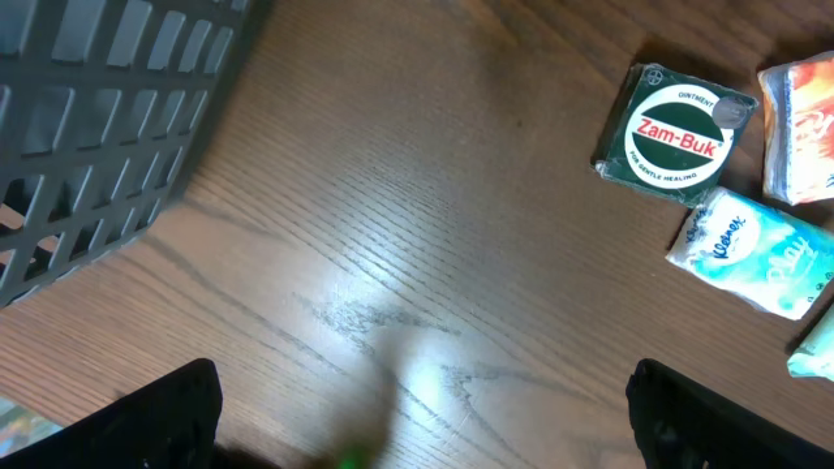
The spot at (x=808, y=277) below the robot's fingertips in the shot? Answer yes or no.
no

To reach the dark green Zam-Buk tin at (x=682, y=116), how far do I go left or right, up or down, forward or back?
142 mm to the right, 30 mm up, 162 mm forward

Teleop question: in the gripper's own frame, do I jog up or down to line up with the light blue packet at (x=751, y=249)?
down

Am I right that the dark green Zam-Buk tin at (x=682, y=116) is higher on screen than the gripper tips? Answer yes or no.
yes

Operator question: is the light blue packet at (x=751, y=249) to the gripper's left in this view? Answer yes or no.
no

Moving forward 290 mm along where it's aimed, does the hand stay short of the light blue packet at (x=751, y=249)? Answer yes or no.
no

